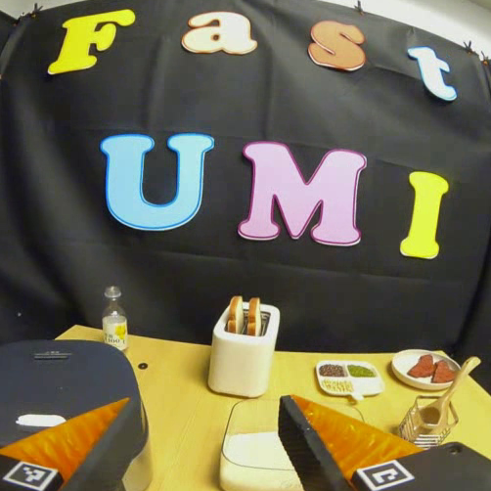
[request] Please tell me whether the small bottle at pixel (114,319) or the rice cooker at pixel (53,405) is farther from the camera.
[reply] small bottle
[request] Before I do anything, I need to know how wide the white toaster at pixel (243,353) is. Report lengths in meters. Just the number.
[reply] 0.121
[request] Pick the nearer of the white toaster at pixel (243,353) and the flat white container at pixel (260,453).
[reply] flat white container
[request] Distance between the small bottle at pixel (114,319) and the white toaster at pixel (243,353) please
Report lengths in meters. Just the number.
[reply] 0.338
